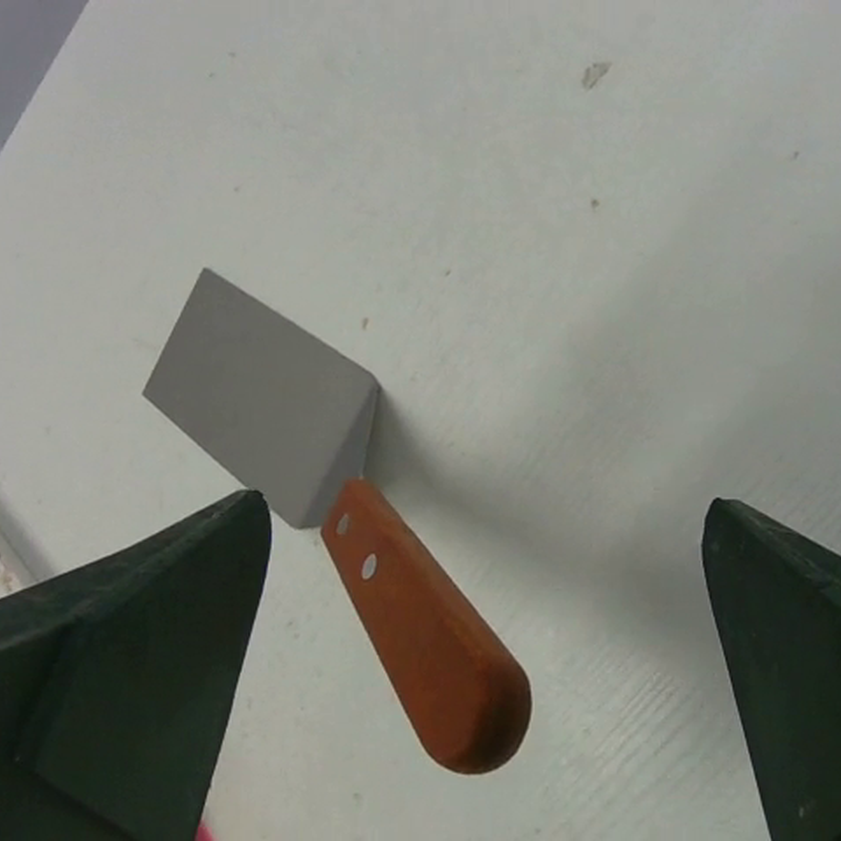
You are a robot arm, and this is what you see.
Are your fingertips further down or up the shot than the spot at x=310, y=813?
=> Up.
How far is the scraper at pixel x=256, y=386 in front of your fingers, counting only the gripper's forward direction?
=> 14.8 centimeters.
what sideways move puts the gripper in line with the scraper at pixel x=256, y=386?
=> Left: 10.6 centimeters.
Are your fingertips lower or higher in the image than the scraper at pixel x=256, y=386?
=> Lower.
